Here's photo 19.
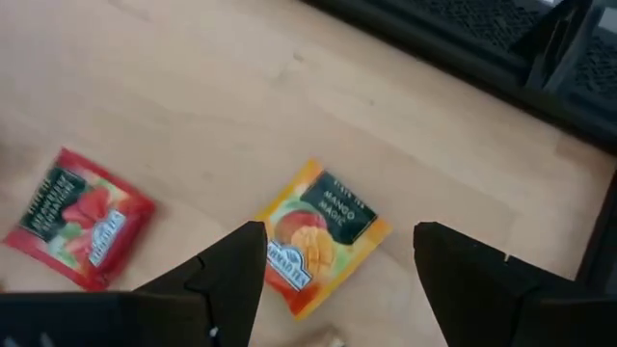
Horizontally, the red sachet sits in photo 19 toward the left.
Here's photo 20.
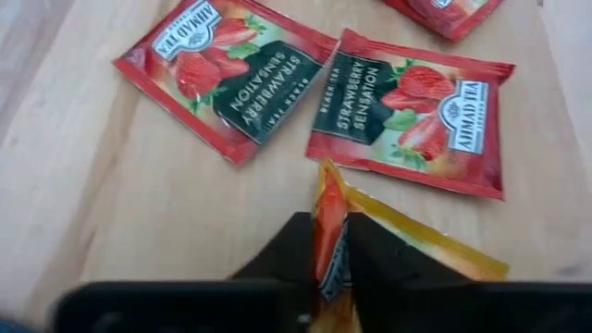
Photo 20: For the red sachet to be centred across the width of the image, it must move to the left.
